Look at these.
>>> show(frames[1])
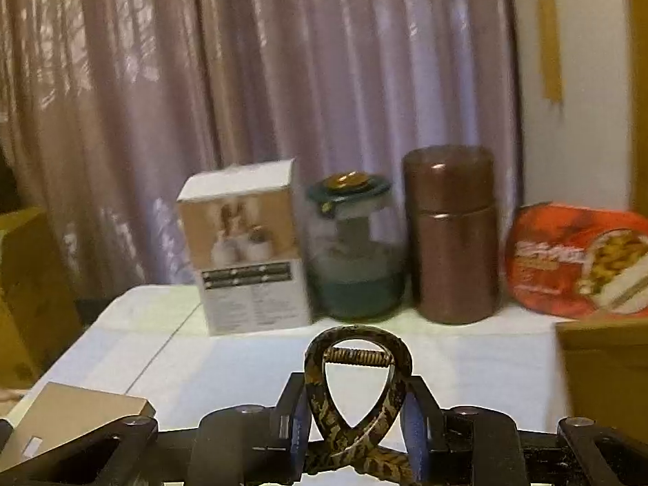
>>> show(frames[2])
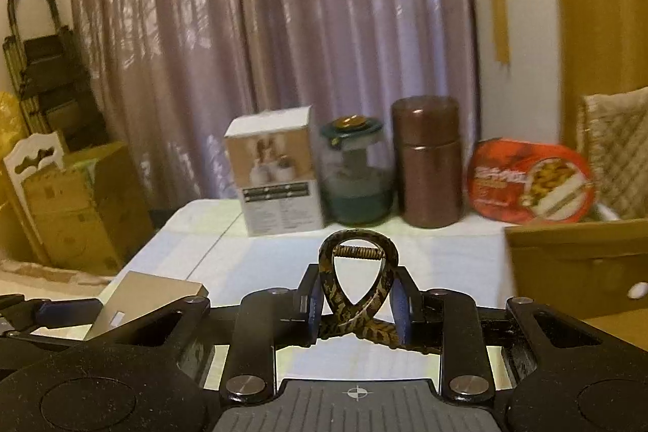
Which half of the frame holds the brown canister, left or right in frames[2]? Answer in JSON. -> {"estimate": "right"}
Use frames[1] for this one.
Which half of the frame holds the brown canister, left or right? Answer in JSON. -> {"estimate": "right"}
